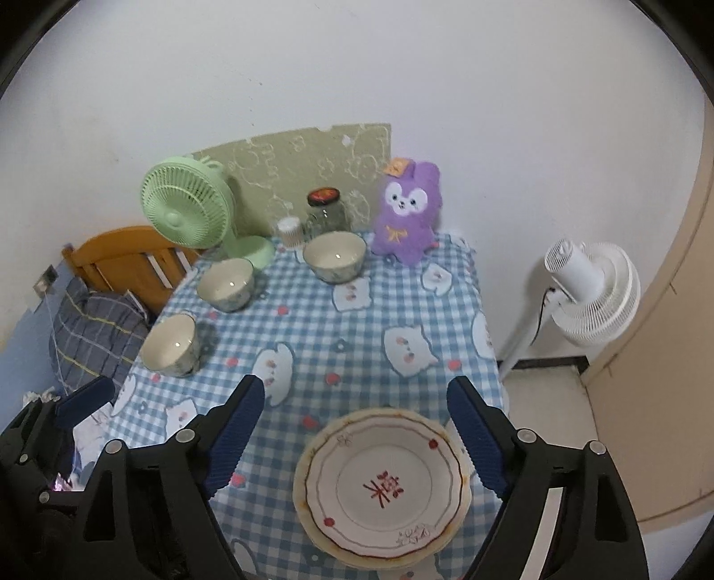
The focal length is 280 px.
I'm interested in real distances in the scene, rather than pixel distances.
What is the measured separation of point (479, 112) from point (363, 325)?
0.503 metres

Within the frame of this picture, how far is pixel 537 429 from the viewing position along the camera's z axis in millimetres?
928

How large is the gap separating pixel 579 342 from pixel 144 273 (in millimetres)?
1410

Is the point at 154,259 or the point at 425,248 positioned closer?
the point at 425,248

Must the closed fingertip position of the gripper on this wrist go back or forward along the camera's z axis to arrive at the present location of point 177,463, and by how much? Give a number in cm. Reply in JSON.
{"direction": "back", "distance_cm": 7.1}

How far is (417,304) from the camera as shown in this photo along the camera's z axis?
1.662 ft

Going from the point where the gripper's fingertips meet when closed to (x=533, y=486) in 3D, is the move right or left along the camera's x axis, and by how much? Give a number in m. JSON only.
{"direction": "right", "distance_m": 0.046}

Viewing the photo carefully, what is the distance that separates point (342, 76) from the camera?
0.403 m

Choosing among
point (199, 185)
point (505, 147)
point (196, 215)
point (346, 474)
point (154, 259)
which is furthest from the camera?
point (154, 259)

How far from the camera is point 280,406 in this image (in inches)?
15.26

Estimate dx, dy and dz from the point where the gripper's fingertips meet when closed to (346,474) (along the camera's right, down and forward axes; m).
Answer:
(-0.012, 0.169, 0.164)

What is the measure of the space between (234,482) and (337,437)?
0.578 feet

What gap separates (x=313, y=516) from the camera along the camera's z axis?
238mm

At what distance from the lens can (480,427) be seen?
0.081 metres

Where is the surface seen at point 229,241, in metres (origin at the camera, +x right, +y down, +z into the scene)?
(-0.298, -0.155, 0.593)

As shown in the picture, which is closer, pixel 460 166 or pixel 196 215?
pixel 196 215

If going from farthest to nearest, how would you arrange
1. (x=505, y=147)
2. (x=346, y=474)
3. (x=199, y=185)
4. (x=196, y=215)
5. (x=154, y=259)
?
(x=154, y=259), (x=505, y=147), (x=196, y=215), (x=199, y=185), (x=346, y=474)

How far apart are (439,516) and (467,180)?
0.634 metres

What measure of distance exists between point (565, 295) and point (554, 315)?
0.226 feet

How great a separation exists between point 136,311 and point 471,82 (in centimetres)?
133.4

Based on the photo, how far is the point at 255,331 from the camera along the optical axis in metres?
0.493

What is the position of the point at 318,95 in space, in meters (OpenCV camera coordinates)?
(-0.075, -0.430, 0.436)

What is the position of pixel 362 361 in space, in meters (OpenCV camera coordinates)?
(0.012, 0.087, 0.434)

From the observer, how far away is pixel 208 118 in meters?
0.460

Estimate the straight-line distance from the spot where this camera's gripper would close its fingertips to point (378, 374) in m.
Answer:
0.295

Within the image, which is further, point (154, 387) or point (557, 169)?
point (557, 169)

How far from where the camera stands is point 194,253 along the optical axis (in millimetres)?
719
